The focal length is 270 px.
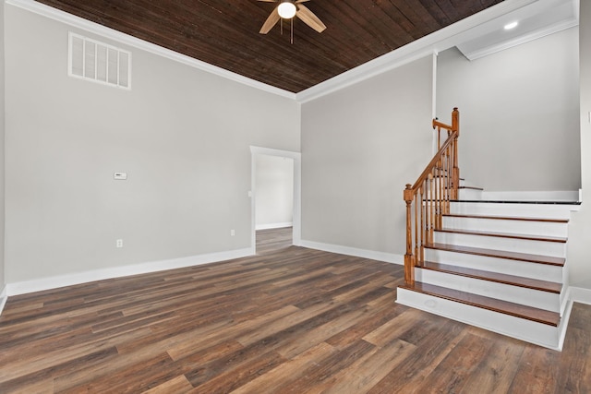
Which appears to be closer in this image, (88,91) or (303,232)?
(88,91)

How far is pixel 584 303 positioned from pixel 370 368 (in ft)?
9.12

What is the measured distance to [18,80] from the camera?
318 centimetres

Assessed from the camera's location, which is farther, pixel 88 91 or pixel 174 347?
pixel 88 91

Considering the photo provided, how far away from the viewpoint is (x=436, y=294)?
265 cm

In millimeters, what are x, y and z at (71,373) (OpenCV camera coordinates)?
(-1465, 1154, 1763)

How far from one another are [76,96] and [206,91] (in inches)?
73.4

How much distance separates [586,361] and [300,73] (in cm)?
514

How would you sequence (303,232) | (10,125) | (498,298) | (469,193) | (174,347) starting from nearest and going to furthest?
1. (174,347)
2. (498,298)
3. (10,125)
4. (469,193)
5. (303,232)

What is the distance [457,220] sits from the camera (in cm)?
355

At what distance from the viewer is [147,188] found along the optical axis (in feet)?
13.5

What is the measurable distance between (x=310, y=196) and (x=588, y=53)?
4524 millimetres

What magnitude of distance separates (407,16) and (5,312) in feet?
18.4

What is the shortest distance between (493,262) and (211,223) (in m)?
4.09

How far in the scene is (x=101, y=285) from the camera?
11.3ft

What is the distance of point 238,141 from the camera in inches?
204

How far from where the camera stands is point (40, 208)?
3.29m

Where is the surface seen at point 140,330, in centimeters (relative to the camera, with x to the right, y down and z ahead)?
(-133, 115, 232)

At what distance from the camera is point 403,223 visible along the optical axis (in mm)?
4457

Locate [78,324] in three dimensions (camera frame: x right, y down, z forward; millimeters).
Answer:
(-1966, 1152, 2436)

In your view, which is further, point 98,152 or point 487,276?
point 98,152

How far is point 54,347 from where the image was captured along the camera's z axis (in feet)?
6.78

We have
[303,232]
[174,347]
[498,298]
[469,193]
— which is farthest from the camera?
[303,232]
